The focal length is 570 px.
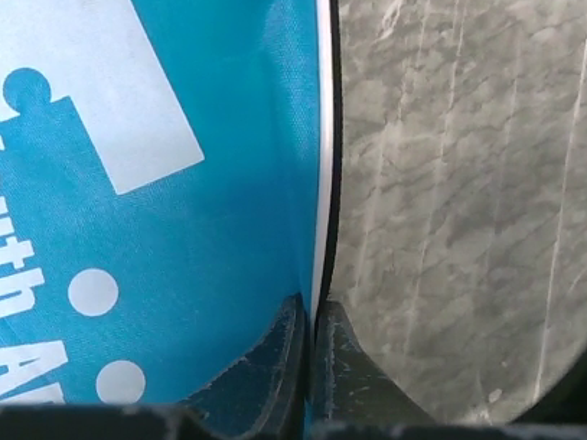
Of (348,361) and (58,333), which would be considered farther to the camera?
(58,333)

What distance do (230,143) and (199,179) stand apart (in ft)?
0.04

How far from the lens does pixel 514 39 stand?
10.07 inches

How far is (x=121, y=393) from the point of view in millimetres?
155

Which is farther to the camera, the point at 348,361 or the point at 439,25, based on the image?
the point at 439,25

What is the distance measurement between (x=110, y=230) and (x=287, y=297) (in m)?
0.05

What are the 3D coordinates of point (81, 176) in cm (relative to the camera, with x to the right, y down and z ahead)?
(-5.5, -1.1, 15.2)

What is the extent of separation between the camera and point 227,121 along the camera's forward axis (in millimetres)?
150

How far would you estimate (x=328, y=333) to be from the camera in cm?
11.3

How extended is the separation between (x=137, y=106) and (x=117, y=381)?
0.07m

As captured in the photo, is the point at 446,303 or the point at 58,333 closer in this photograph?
the point at 58,333

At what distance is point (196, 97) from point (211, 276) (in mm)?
47

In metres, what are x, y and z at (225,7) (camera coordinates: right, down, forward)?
(-0.017, -0.055, 0.150)

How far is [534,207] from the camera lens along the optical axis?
0.26m

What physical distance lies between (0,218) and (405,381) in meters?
0.17

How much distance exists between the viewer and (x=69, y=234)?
15.2 centimetres

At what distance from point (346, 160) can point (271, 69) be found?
0.09 m

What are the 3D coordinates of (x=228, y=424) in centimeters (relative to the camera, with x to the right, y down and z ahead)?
(-0.8, 2.6, 7.1)

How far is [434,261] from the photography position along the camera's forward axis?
242 mm

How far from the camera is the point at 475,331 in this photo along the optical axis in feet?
0.82

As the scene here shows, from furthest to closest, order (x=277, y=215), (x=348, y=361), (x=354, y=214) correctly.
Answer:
(x=354, y=214)
(x=277, y=215)
(x=348, y=361)

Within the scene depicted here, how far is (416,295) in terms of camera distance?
0.24 meters

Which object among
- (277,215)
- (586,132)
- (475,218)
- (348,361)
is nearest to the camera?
(348,361)
